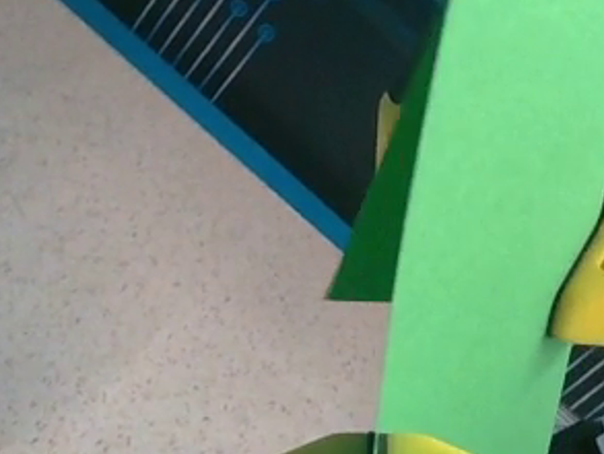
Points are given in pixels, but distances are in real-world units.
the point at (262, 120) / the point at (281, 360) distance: 305 mm
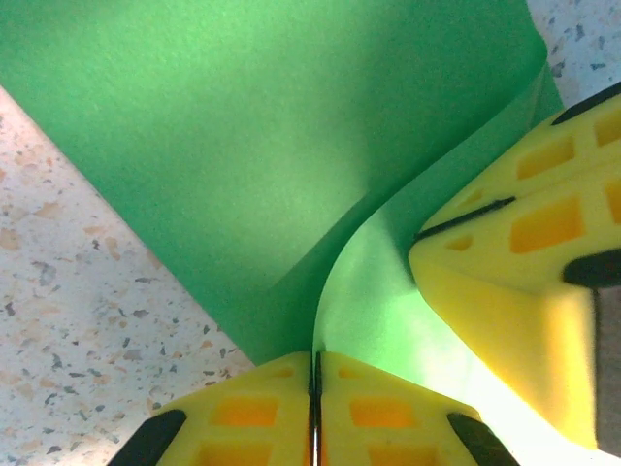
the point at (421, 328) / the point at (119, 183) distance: 75 mm
